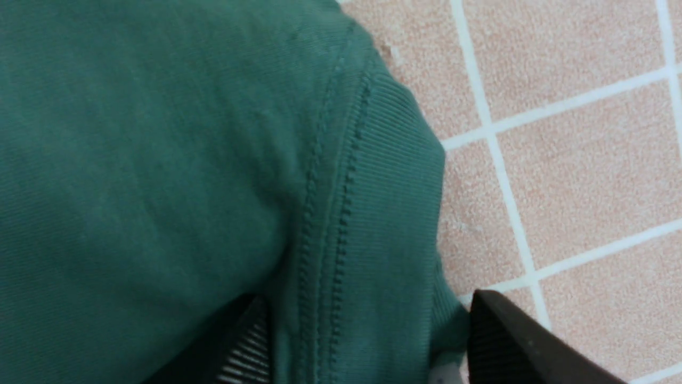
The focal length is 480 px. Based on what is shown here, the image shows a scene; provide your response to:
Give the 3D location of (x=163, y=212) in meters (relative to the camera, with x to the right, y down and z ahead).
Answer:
(-0.040, 0.002, 0.104)

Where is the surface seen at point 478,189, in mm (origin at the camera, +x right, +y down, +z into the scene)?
(33, -3, 126)

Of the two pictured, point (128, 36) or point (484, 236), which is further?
point (484, 236)

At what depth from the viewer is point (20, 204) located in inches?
3.90

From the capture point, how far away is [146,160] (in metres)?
0.103

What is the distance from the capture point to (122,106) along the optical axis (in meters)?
0.102

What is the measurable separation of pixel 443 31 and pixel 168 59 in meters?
0.064

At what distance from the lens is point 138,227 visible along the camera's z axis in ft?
0.338

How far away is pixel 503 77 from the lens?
0.400 ft

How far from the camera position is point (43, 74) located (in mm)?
100

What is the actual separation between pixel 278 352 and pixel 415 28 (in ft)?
0.272

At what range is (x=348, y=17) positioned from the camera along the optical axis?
11.0 centimetres

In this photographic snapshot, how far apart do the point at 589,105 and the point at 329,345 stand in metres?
0.089

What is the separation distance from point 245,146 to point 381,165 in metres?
0.029

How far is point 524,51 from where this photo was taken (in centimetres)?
12.2

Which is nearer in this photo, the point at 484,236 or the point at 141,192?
the point at 141,192

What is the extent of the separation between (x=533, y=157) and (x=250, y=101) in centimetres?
7.3

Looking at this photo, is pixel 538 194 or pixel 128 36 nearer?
pixel 128 36

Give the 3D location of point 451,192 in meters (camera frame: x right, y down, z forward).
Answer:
(0.026, -0.002, 0.125)

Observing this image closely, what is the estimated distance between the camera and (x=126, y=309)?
0.349ft

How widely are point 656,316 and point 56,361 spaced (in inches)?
6.08
